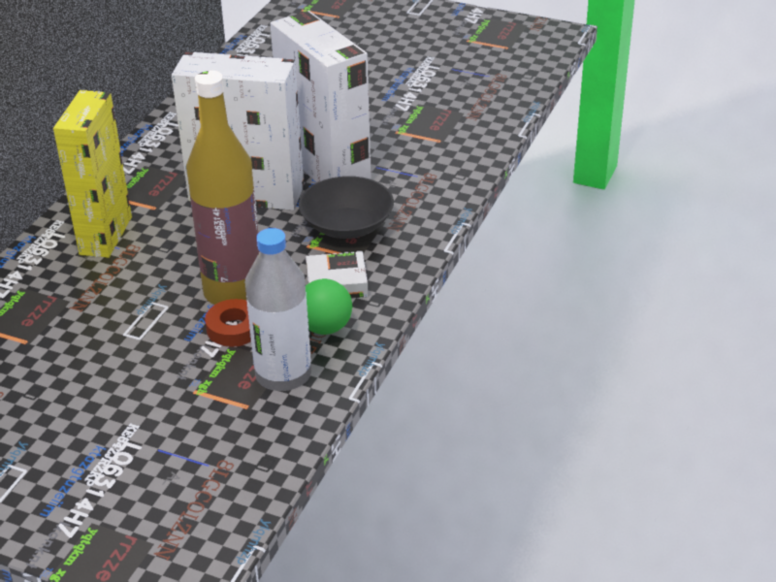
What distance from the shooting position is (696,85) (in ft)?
11.05

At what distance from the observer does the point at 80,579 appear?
1.31 meters

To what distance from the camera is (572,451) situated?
93.68 inches

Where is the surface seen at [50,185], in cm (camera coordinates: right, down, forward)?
(-53.4, -16.7, 210.9)

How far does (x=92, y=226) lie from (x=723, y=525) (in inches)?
46.67

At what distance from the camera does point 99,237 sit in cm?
170.5

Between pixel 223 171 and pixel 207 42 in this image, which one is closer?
pixel 223 171

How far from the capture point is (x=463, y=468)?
2.35 meters

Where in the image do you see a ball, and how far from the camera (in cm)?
(327,306), 155.3 cm

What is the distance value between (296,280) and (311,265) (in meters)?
0.22

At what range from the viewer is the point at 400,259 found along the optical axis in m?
1.71

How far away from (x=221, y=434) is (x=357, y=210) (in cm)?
44.1

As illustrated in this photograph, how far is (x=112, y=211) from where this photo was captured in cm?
171.7

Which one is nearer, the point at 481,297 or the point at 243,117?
the point at 243,117

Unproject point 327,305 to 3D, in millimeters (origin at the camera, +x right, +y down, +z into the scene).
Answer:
(-71, 16, 1553)

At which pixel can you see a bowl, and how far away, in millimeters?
[346,206], 1796 millimeters

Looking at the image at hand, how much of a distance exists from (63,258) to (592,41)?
0.96m

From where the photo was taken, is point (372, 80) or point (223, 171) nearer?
point (223, 171)

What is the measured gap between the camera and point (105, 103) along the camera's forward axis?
165.8cm
